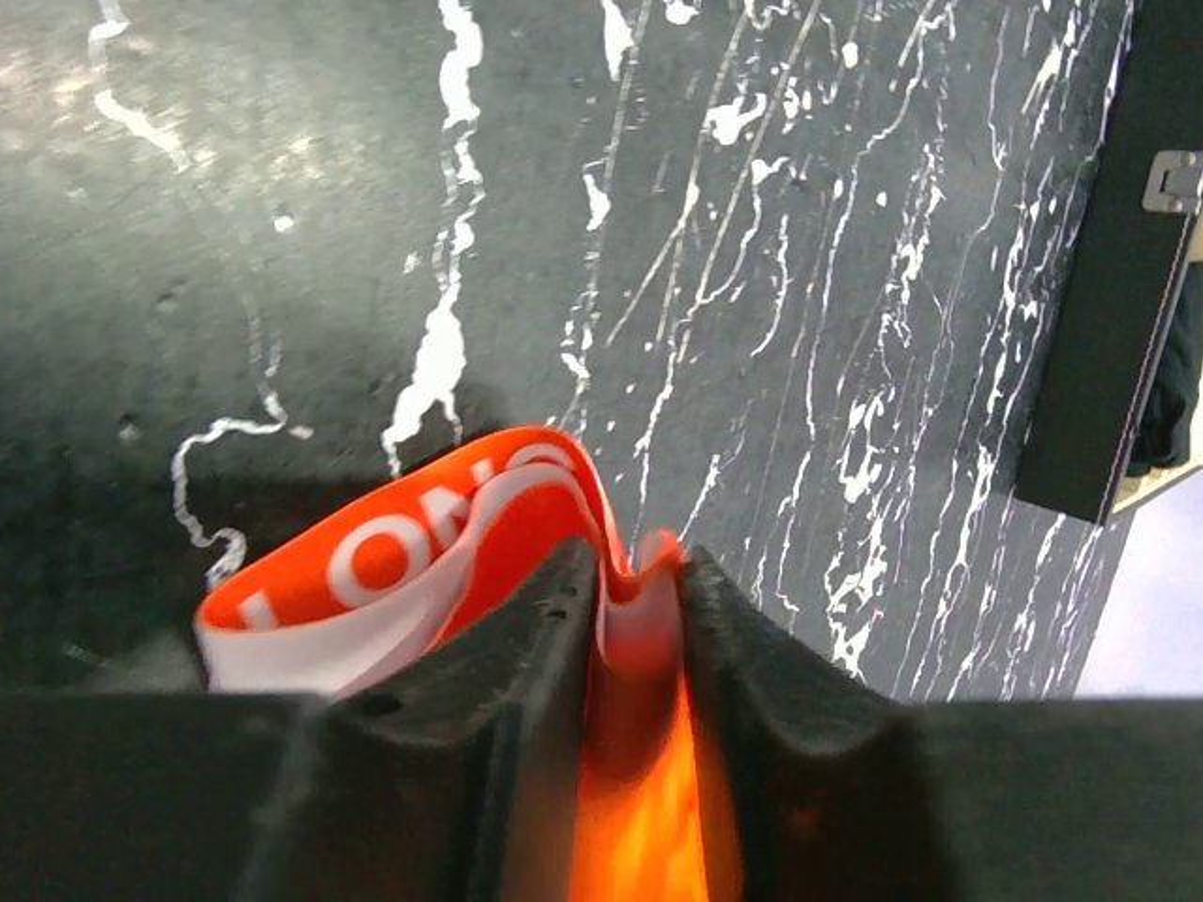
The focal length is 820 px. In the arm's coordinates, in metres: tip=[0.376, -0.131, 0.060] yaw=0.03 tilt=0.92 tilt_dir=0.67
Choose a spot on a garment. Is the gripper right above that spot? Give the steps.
Garment: pixel (1162, 442)
Going straight down, the gripper lands at: (529, 506)
Error right in the picture ≈ 0.351 m
Error up in the picture ≈ -0.069 m (as if seen from straight overhead; perspective puts the point's pixel above the landing spot)
Picture right, in the arm's axes = (cos(yaw), sin(yaw)) = (cos(0.03), sin(0.03)) = (1.000, 0.030)
Picture up, in the arm's axes = (-sin(yaw), cos(yaw)) = (-0.030, 1.000)
Move = error right * picture right + error up * picture up = 0.351 * (1.000, 0.030) + (-0.069) * (-0.030, 1.000) = (0.353, -0.058) m
Target = tip + move = (0.376, -0.131) + (0.353, -0.058) = (0.729, -0.189) m
Distance to move = sqrt(0.353^2 + (-0.058)^2) = 0.358 m
Lined up (within 0.02 m)? 0.358 >= 0.02, so no
